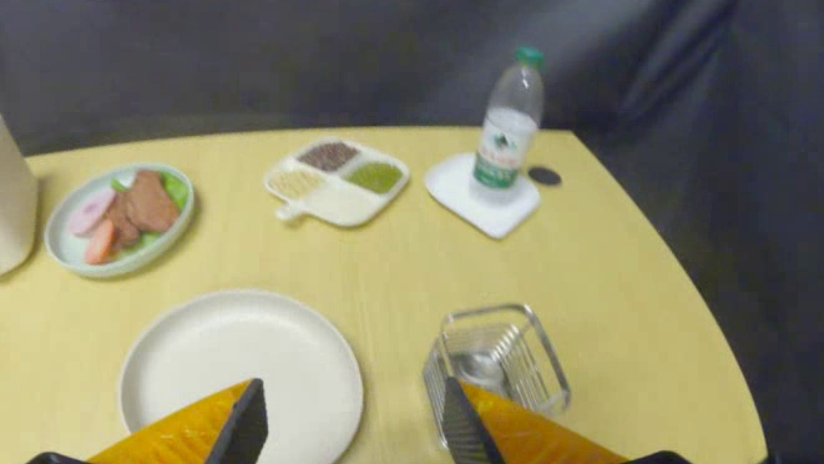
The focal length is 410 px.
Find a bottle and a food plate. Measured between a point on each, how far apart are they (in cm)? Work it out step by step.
Bottle: pixel (511, 124), depth ≈ 42.8 cm
Food plate: pixel (312, 176), depth ≈ 52.5 cm
Difference in the image plane ≈ 24.3 cm
Depth difference = 52.5 − 42.8 = 9.7 cm
Distance = √(difference in the image plane² + depth difference²) = √(24.3² + 9.7²) = 26.2 cm
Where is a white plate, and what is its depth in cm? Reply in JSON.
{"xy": [239, 336], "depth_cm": 34.4}
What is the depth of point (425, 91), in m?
0.671
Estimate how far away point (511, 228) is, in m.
0.481
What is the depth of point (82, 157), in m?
0.589
